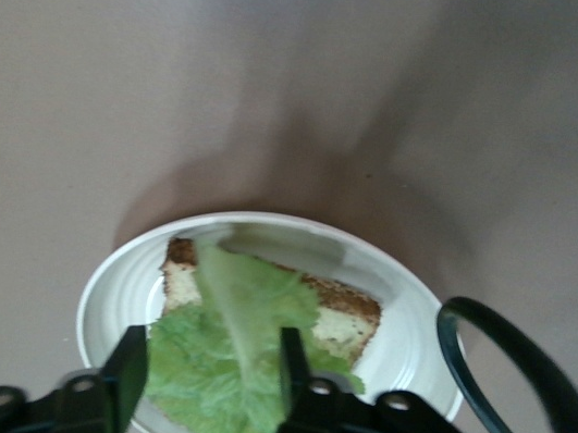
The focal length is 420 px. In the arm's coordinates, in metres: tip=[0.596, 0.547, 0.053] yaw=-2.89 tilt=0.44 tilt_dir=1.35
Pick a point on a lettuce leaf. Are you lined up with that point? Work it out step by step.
Lettuce leaf: at (214, 349)
Going straight down, the gripper lands at: (228, 309)
Offset right in the picture ≈ -0.005 m
Offset up in the picture ≈ -0.020 m
Picture right, in the arm's axes = (cos(yaw), sin(yaw)) = (cos(-2.89), sin(-2.89)) = (-0.969, -0.249)
Picture up, in the arm's axes = (-sin(yaw), cos(yaw)) = (0.249, -0.969)
Move = offset right × picture right + offset up × picture up = -0.005 × (-0.969, -0.249) + (-0.020) × (0.249, -0.969) = (0.000, 0.021) m
Target = tip + move = (0.596, 0.547) + (0.000, 0.021) = (0.596, 0.568) m
Distance to move = √(0.000² + 0.021²) = 0.021 m
Lined up (within 0.02 m)? 0.021 ≥ 0.02, so no
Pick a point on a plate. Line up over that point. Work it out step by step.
Plate: at (123, 293)
Going straight down, the gripper lands at: (228, 309)
Offset right in the picture ≈ -0.060 m
Offset up in the picture ≈ -0.018 m, ignoring height (the point only appears above the landing spot because of the viewpoint)
Picture right, in the arm's axes = (cos(yaw), sin(yaw)) = (cos(-2.89), sin(-2.89)) = (-0.969, -0.249)
Picture up, in the arm's axes = (-sin(yaw), cos(yaw)) = (0.249, -0.969)
Move = offset right × picture right + offset up × picture up = -0.060 × (-0.969, -0.249) + (-0.018) × (0.249, -0.969) = (0.054, 0.032) m
Target = tip + move = (0.596, 0.547) + (0.054, 0.032) = (0.650, 0.579) m
Distance to move = √(0.054² + 0.032²) = 0.063 m
Lined up to begin with (within 0.02 m)? 0.063 ≥ 0.02, so no
